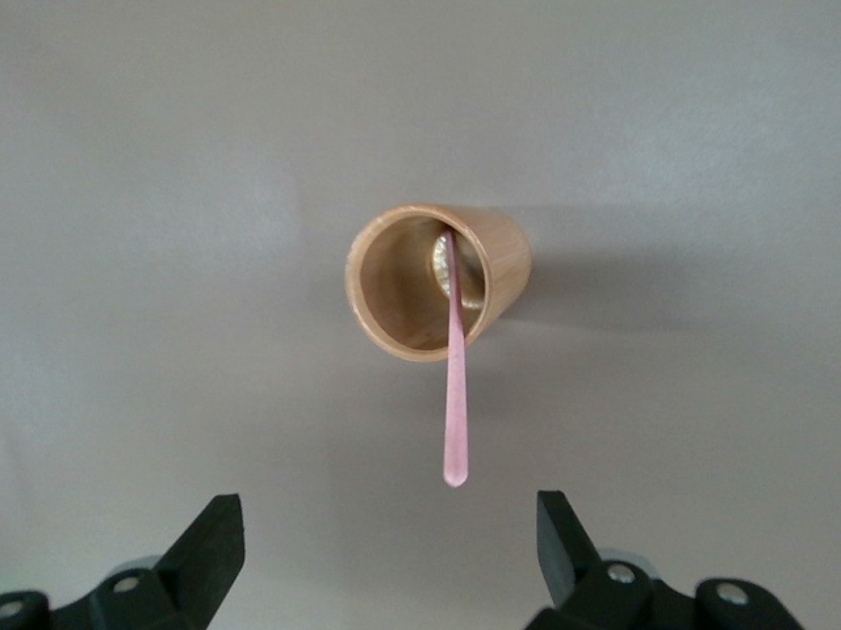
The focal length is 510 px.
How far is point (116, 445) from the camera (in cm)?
55.9
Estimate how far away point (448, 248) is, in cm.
34.9
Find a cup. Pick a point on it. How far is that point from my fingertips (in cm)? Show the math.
Where the fingertips would meet: at (390, 502), depth ≈ 16.4 cm
Cup: at (396, 272), depth ≈ 32.0 cm
Ahead = object depth - fingertip depth = 32.0 - 16.4 = 15.6 cm
Right of the fingertips ≈ -0.7 cm
Down from the fingertips ≈ -8.8 cm
Straight-line distance = sqrt(ahead^2 + right^2 + down^2) = sqrt(15.6^2 + (-0.7)^2 + (-8.8)^2) = 17.9 cm
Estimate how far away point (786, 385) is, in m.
0.32
